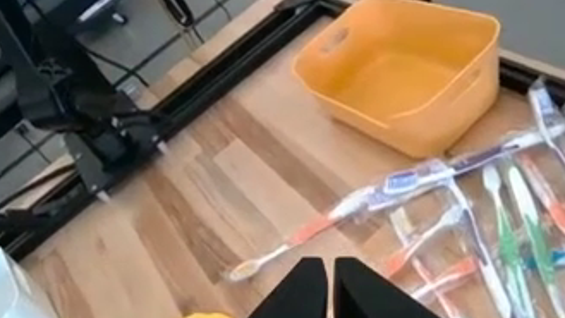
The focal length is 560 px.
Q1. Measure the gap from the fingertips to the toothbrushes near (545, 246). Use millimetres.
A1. 376 millimetres

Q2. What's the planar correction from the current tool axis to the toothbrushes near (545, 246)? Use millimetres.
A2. right: 197 millimetres / down: 138 millimetres

